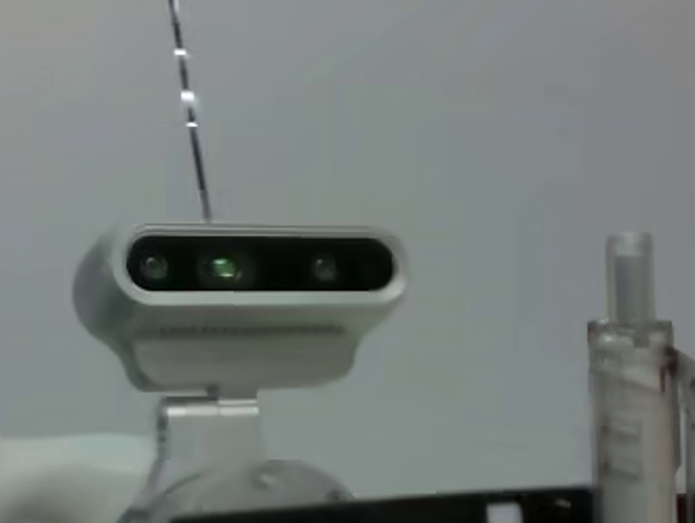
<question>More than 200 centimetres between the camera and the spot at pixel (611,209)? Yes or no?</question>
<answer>no</answer>
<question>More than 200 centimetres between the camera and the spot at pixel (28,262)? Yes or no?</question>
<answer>no</answer>
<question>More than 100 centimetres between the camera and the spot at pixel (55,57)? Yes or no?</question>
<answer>no</answer>
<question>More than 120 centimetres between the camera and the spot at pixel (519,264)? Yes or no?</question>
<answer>no</answer>
